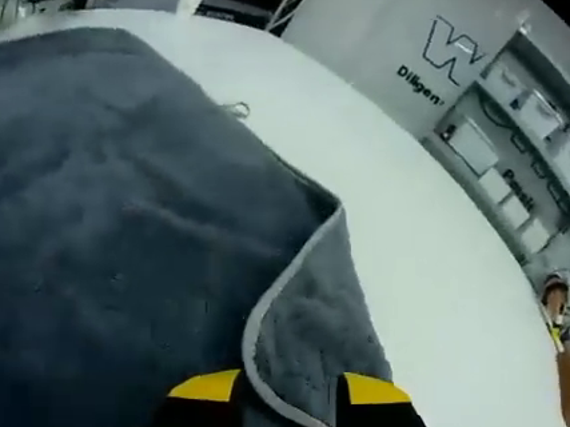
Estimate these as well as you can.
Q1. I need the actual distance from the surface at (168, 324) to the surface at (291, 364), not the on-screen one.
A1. Approx. 2.6 in

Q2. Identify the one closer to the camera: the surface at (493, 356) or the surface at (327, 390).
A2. The surface at (327, 390)

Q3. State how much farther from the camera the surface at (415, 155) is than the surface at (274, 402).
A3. Approx. 22.9 in

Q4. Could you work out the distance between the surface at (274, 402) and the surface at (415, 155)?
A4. Approx. 28.4 in

